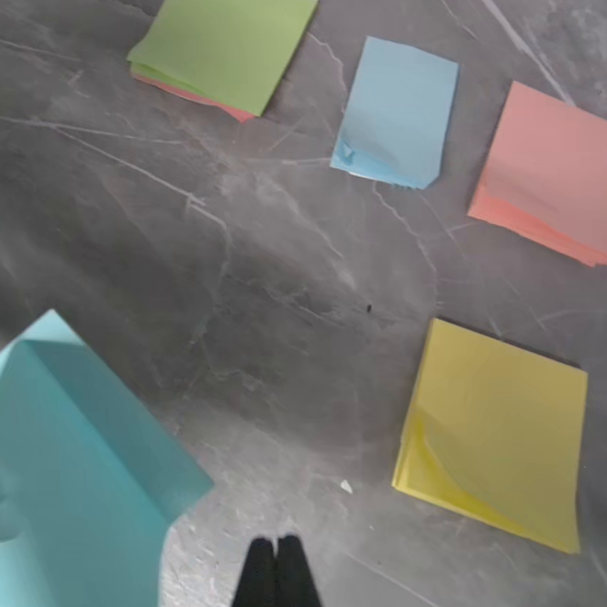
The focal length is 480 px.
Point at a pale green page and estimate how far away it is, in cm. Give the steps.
Position in the image: (220, 44)
Opposite edges: (160, 9), (289, 60)
Span in pixels = sqrt((289 - 160)^2 + (60 - 9)^2) = 139 px
Physical span ≈ 7.5 cm
Depth = focal length * physical span / span in pixels = 480 * 7.5 / 139 = 25.9 cm
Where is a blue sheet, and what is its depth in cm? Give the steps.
Position in the image: (393, 129)
Opposite edges: (348, 102), (446, 126)
Span in pixels = sqrt((446 - 348)^2 + (126 - 102)^2) = 101 px
Physical span ≈ 5.1 cm
Depth = focal length * physical span / span in pixels = 480 * 5.1 / 101 = 24.2 cm
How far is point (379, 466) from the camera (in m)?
0.223
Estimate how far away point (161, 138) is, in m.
0.246
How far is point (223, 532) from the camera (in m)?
0.217
